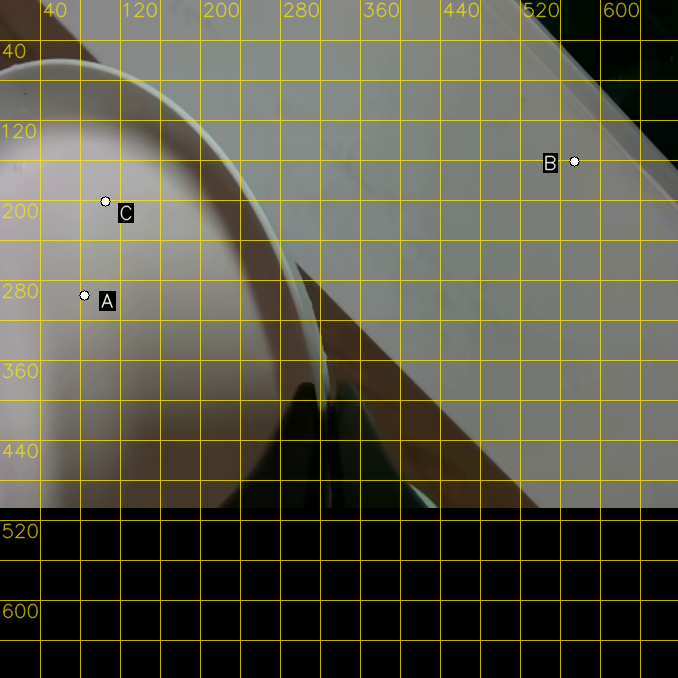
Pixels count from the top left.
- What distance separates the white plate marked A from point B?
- I get 19.0 in.
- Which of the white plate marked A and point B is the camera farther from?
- My answer is point B.
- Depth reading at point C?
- It's 4.2 in away.
